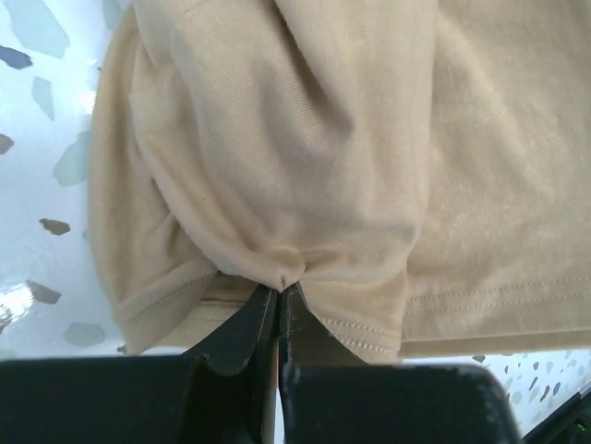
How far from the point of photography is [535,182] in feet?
0.562

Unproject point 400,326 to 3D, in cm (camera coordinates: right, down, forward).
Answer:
(4.6, 4.7, 16.6)

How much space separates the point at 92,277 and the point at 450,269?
0.166 meters

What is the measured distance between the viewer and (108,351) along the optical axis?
0.531 feet

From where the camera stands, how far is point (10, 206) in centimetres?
13.5

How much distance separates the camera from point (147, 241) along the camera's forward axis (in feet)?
0.476

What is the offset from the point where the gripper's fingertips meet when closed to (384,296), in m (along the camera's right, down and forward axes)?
(0.045, 0.007, 0.011)

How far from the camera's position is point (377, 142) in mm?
128

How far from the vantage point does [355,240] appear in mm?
136

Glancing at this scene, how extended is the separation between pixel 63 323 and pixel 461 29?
214 mm

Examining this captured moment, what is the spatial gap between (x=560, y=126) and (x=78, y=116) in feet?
0.696

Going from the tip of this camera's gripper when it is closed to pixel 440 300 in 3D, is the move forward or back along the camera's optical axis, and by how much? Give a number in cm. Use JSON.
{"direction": "forward", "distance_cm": 3.2}

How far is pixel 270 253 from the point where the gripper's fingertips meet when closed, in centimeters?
2.2

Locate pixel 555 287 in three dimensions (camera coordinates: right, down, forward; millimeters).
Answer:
(127, 31, 178)

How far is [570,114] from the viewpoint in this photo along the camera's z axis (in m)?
0.168

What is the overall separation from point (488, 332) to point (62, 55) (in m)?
0.223

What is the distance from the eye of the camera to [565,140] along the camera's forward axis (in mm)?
170

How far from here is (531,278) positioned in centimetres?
17.9

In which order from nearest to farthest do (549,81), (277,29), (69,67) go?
1. (277,29)
2. (69,67)
3. (549,81)

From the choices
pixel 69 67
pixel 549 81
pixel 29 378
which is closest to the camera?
pixel 29 378

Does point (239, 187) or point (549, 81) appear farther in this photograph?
point (549, 81)

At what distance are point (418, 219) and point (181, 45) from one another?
10.4cm

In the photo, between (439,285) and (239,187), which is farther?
(439,285)

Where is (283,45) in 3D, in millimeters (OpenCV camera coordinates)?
(-6, -56, 113)

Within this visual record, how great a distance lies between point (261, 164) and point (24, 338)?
0.123 m

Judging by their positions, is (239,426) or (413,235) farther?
(413,235)

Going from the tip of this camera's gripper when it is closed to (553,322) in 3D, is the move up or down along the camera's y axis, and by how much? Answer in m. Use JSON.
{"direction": "down", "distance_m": 0.024}
